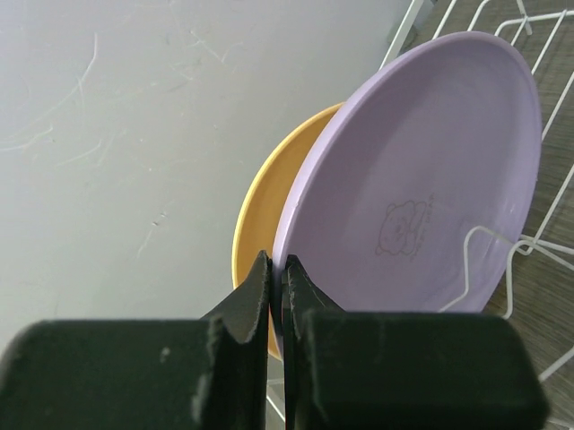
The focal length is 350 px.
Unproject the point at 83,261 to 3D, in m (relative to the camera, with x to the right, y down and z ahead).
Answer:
(-0.229, 0.050, 0.392)

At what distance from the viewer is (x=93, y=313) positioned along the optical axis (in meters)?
0.422

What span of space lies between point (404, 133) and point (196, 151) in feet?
0.931

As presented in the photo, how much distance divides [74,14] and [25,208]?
18.9 centimetres

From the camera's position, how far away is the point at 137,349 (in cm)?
3.2

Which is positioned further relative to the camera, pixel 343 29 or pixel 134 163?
pixel 343 29

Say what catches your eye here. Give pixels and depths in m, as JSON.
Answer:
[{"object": "lilac plate", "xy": [421, 179], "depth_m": 0.193}]

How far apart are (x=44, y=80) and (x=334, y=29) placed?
309 mm

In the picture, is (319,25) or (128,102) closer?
(128,102)

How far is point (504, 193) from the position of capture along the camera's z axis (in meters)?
0.229

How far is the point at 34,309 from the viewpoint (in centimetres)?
38.9

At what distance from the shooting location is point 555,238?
0.252 m

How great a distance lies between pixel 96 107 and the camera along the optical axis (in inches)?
13.36

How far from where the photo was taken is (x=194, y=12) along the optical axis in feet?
1.131

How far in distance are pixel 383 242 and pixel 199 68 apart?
0.933 ft

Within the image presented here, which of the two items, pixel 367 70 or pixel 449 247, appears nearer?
pixel 449 247

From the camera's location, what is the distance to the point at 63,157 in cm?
34.3

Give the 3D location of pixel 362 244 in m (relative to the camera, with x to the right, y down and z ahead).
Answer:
(0.039, 0.014, 0.183)
